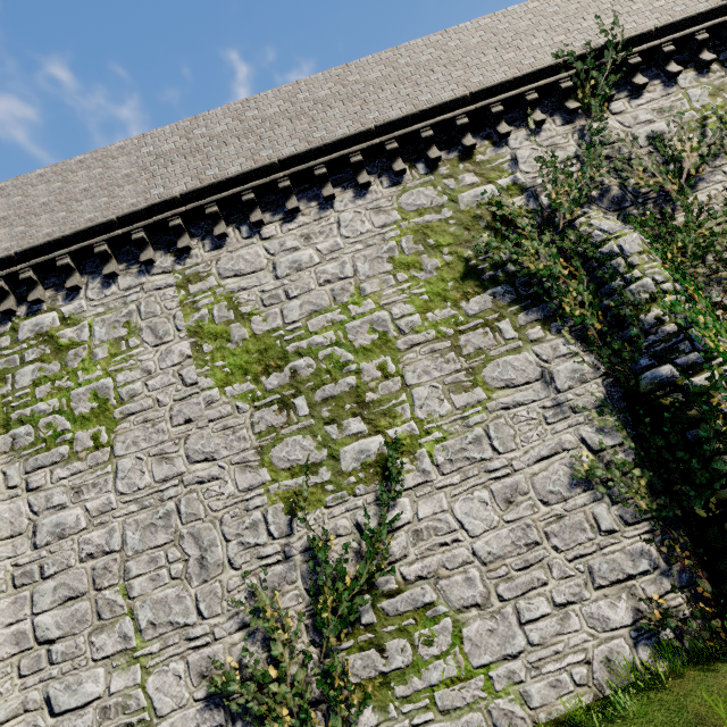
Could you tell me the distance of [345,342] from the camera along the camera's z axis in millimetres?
8547

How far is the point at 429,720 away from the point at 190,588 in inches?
201

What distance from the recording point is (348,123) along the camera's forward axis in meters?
9.71

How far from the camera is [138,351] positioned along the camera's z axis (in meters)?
8.87

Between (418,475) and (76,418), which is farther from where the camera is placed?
(76,418)

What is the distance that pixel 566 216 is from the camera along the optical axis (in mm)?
8656

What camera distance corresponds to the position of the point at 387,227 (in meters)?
9.32

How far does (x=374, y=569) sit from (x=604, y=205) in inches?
396

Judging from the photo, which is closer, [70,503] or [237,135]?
[70,503]

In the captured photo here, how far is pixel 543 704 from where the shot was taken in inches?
253

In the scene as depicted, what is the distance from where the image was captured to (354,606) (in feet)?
22.6

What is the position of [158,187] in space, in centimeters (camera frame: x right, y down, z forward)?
(-539, -462, 956)

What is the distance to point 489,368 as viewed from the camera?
26.7 feet

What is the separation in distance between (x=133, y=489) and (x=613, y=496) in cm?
1003

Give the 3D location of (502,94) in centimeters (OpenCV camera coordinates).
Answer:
(372, -718, 971)

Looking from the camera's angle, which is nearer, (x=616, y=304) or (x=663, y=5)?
(x=616, y=304)

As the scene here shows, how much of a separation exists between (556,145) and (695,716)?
11790 millimetres

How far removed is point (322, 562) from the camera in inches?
279

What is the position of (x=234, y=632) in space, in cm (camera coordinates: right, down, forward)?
(-251, 523, 708)

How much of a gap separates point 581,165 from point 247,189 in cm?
869

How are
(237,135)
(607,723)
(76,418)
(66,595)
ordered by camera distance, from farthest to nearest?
(237,135)
(76,418)
(66,595)
(607,723)

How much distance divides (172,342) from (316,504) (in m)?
5.22

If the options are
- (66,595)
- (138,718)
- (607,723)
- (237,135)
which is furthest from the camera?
(237,135)
